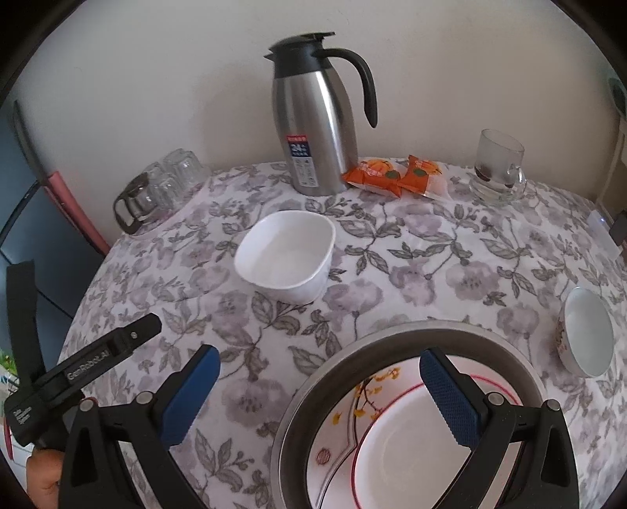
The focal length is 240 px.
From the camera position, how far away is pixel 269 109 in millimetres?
424

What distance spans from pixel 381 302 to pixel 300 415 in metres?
0.154

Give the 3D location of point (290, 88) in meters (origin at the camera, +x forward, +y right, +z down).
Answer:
(0.263, -0.038, -0.266)

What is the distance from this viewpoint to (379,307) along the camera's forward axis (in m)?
0.261

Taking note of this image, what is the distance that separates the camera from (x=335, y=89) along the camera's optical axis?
274mm

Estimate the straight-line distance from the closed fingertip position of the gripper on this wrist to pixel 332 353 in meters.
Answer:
0.122

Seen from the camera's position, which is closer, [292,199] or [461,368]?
[461,368]

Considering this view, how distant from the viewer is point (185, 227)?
0.431m

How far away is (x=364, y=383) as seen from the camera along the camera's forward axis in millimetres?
166

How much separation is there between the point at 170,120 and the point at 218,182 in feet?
0.826

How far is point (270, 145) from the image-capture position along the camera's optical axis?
497 mm

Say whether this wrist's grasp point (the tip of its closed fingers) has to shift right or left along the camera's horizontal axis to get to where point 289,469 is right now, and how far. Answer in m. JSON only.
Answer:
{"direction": "left", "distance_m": 0.022}

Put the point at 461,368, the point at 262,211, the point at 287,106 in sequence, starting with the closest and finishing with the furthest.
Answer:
the point at 461,368 → the point at 287,106 → the point at 262,211

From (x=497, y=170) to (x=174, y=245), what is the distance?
585 mm

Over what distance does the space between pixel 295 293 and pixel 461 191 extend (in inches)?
13.07

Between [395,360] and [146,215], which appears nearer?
[395,360]

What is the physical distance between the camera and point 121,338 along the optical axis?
10.4cm

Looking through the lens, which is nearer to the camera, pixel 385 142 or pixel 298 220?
pixel 298 220

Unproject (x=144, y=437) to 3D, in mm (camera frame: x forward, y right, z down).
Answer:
(46, -52, 49)

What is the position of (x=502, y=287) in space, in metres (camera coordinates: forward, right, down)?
(0.238, 0.233, 0.014)

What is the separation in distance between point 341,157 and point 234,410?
1.241 ft

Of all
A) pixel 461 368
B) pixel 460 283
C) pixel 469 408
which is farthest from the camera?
pixel 460 283

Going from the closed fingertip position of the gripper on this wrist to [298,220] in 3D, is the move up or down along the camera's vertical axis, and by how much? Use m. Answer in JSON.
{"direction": "up", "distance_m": 0.106}

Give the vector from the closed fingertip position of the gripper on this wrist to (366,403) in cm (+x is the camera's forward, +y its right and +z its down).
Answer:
(4.0, 3.7, 6.4)

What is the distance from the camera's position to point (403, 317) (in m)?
0.249

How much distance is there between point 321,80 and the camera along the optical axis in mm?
257

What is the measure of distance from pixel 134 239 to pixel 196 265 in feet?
0.941
